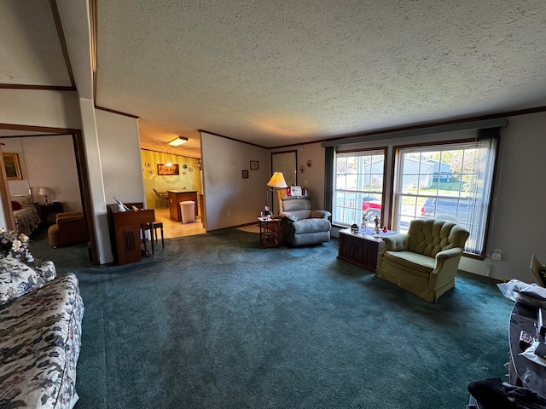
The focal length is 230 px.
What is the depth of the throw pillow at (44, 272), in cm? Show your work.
Edge pixels: (35, 260), (54, 279)
True size ≈ 28.2 cm
Apparent size = √((54 − 35)² + (279 − 260)²) = 27 px
Depth = focal length × true size / apparent size = 230 × 28.2 / 27 = 240.2 cm
